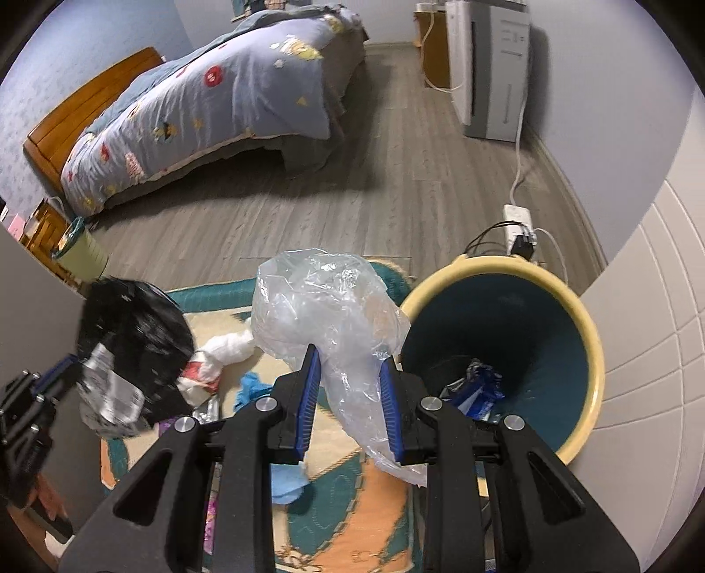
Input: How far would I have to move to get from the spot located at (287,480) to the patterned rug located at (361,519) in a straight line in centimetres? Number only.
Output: 8.6
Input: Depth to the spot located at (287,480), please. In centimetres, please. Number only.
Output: 20.2
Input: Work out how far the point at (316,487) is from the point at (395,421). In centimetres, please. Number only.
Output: 22.7
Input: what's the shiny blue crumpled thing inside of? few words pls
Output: the round bin with a yellow rim
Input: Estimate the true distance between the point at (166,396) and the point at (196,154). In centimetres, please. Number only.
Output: 97.7
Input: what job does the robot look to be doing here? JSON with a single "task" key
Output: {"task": "picking up litter from the floor and putting it in a bin"}
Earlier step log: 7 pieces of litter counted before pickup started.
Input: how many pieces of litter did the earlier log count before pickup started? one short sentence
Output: The log counted 7 pieces of litter.
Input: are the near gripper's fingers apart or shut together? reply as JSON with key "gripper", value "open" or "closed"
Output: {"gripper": "open"}
